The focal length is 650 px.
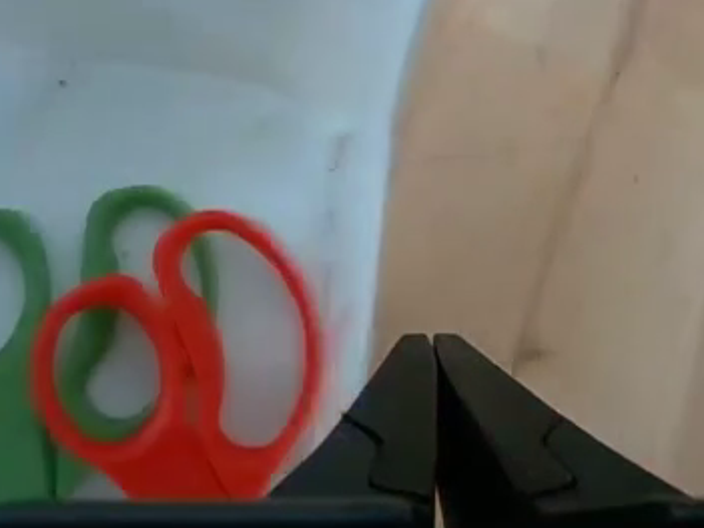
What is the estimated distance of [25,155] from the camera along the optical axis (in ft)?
0.51

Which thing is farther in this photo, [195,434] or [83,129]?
[83,129]

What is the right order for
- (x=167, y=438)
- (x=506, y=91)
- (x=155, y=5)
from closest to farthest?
(x=167, y=438) < (x=155, y=5) < (x=506, y=91)

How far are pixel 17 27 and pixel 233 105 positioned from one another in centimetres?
5.5

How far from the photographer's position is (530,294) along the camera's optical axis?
167 mm

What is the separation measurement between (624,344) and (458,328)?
4.5cm

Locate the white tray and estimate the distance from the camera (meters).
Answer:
(127,1), 0.157 meters

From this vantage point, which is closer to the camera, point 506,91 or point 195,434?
point 195,434

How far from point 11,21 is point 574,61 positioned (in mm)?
150

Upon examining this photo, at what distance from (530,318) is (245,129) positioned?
0.283 ft

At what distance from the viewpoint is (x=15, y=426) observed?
13.8cm

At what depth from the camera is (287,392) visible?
148mm

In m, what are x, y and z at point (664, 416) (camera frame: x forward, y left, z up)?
(0.163, -0.080, -0.039)

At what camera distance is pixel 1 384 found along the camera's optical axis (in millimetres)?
139

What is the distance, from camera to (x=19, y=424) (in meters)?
0.14

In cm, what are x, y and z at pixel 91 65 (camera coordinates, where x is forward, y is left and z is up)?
(16.3, 6.5, 5.0)

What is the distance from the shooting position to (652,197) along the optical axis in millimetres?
178

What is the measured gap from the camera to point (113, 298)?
5.57 inches
